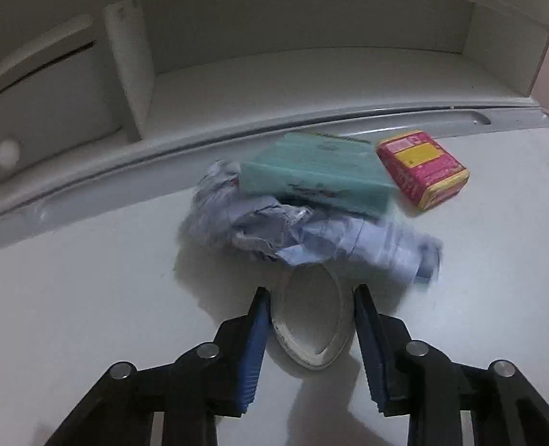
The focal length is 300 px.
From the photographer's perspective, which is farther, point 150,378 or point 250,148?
point 250,148

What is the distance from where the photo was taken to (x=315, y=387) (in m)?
0.123

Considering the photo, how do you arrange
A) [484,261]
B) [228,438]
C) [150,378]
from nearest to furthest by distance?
[150,378] < [228,438] < [484,261]

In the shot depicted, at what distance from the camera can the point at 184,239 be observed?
0.600ft

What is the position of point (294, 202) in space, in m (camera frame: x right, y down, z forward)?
(0.008, -0.008, 0.118)

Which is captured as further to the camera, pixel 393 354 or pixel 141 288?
pixel 141 288

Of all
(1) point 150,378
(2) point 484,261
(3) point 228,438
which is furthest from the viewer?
(2) point 484,261

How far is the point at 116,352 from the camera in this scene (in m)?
0.136

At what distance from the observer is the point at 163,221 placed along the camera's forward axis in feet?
0.635

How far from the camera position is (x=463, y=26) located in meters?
0.323

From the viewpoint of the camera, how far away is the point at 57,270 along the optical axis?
17.2 centimetres

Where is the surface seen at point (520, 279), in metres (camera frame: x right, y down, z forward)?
(0.164, 0.038, 0.145)

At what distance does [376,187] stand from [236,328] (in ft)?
0.238

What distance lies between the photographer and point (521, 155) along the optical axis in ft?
0.755

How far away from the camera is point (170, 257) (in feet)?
0.575

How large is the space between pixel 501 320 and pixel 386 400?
5.09 inches

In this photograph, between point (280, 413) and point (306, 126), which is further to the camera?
point (306, 126)

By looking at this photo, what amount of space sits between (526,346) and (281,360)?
0.482 ft

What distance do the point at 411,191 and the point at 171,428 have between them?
187 millimetres

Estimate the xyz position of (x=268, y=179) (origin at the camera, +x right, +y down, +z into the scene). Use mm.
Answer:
(-3, -17, 118)

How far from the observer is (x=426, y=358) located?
6.6 cm

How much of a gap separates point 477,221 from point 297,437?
7.23 inches

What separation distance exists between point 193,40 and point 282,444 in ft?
1.236
